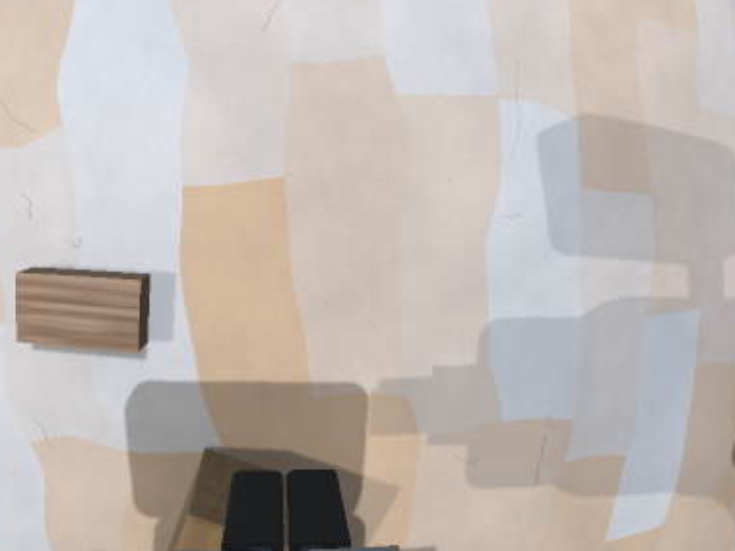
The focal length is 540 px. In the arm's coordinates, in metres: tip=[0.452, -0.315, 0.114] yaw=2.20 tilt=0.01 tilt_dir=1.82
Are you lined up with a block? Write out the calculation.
Block: pixel (82, 309)
Spot straight below the gripper: (280, 401)
Gap right in the image ≈ -0.057 m
Gap up in the image ≈ 0.034 m
Image right, in the arm's axes = (cos(yaw), sin(yaw)) = (cos(2.20), sin(2.20)) = (-0.589, 0.808)
Image up, in the arm's axes = (-sin(yaw), cos(yaw)) = (-0.808, -0.589)
Move = gap right * image right + gap up * image up = -0.057 * (-0.589, 0.808) + 0.034 * (-0.808, -0.589) = (0.006, -0.066) m
Target = tip + move = (0.452, -0.315) + (0.006, -0.066) = (0.458, -0.381) m
Length of the move = sqrt(0.006^2 + (-0.066)^2) = 0.066 m
Lined up (within 0.02 m)? 0.066 >= 0.02, so no
